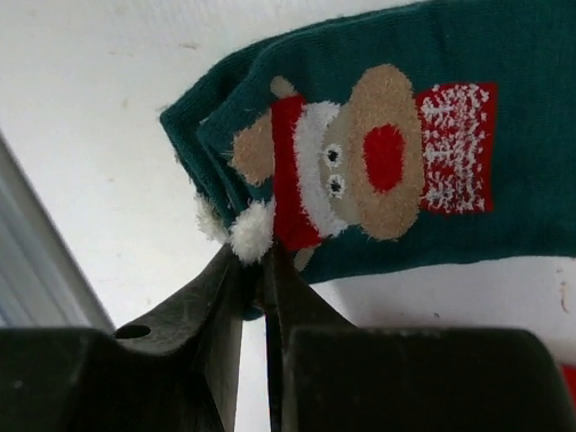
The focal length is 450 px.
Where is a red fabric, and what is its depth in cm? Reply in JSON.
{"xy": [296, 230], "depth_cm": 14.2}
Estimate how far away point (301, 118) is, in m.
0.13
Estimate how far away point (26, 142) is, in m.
0.21
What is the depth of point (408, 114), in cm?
13.7
